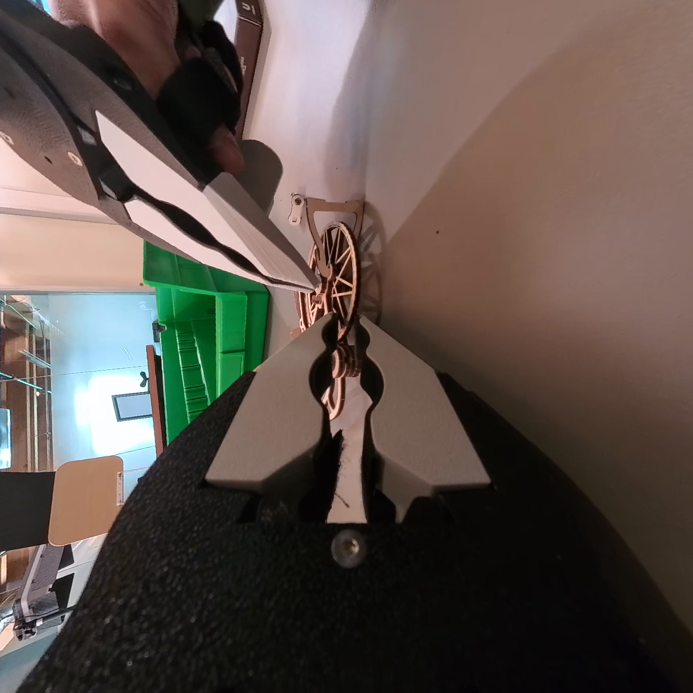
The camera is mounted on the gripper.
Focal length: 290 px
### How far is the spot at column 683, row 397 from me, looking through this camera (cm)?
6.1 cm

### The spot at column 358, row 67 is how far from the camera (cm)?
14.3 cm

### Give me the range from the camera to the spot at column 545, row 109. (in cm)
7.8 cm

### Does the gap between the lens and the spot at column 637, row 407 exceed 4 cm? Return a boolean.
true

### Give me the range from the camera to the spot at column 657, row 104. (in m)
0.060 m

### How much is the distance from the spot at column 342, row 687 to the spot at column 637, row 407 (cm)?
8.0 cm

